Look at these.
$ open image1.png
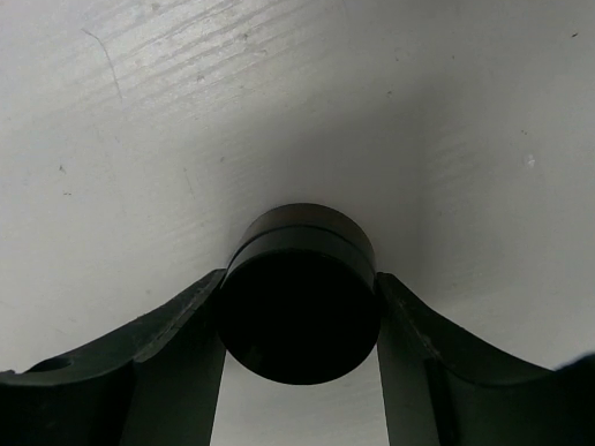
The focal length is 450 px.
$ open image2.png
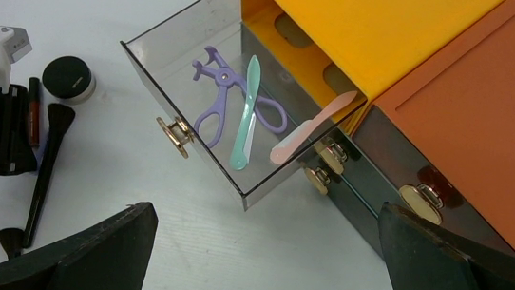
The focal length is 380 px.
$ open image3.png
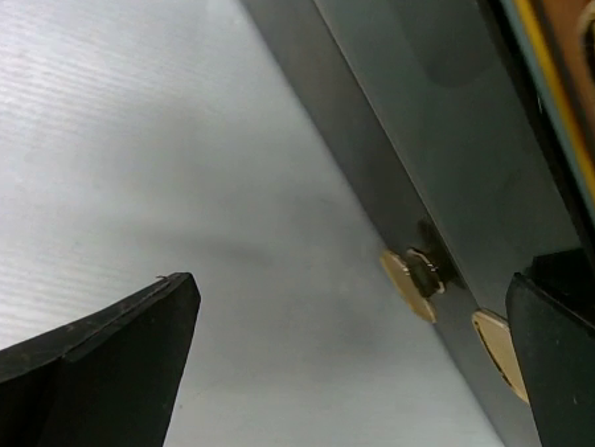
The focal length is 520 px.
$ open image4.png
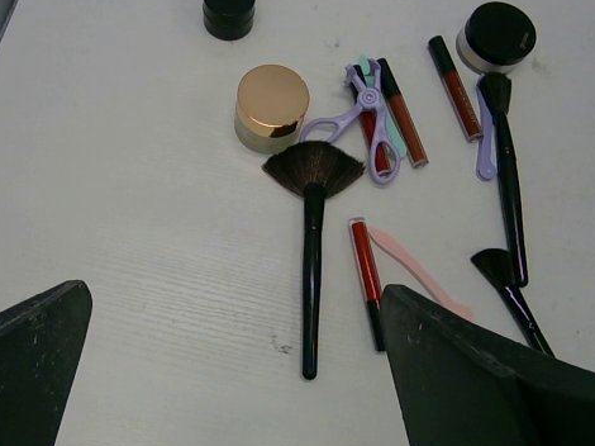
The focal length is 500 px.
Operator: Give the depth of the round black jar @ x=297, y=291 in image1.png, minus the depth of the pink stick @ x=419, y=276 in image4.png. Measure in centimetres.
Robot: -26.6 cm
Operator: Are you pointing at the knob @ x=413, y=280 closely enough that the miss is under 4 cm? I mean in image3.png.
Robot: No
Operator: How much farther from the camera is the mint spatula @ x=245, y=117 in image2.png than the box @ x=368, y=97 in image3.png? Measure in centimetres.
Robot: 16.8 cm
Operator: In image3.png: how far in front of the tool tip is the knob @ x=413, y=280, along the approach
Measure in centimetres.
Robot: Approximately 4.1 cm
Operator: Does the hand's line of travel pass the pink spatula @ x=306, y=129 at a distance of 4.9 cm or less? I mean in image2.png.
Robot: No
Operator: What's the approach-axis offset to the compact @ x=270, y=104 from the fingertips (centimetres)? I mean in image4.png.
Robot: Approximately 22.9 cm
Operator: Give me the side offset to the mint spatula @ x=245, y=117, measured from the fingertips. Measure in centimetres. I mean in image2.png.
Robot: Left by 1.8 cm
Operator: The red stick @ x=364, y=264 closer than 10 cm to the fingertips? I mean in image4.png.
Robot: No
